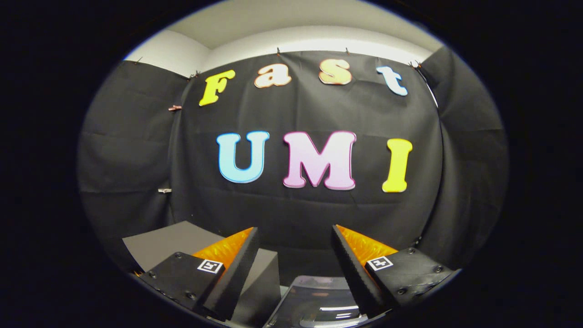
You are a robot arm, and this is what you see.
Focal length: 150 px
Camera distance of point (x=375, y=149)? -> About 663 millimeters.
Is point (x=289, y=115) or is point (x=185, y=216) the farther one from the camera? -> Point (x=185, y=216).
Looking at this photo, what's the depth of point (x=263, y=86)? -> About 752 millimeters.
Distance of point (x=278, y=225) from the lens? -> About 749 millimeters.
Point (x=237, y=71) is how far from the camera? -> About 776 millimeters.
